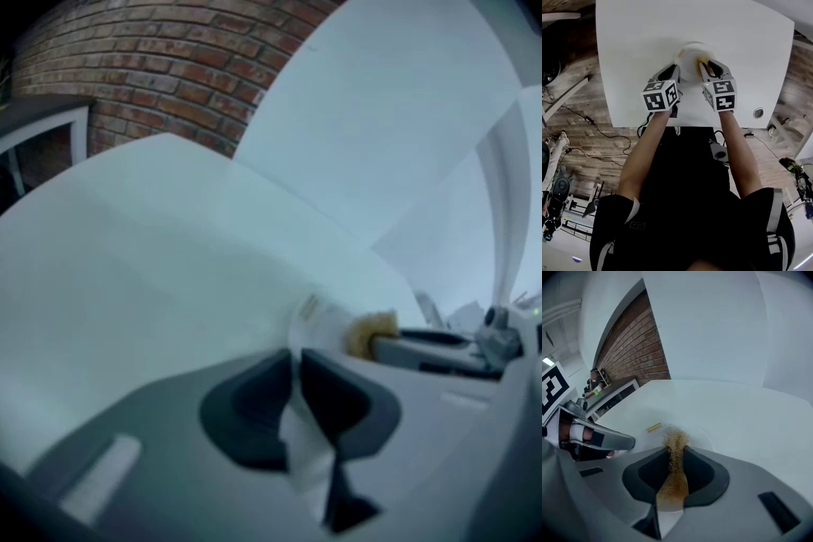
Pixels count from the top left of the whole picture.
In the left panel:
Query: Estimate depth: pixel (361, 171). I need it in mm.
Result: Roughly 262 mm.
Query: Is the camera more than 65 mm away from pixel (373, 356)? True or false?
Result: true
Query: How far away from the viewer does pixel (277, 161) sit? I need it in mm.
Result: Approximately 277 mm.
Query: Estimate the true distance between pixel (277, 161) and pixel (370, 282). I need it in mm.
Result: Estimated: 302 mm.
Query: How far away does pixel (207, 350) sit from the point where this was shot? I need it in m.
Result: I'd estimate 0.098 m.
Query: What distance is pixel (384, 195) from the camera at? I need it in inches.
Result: Looks like 11.2 in.
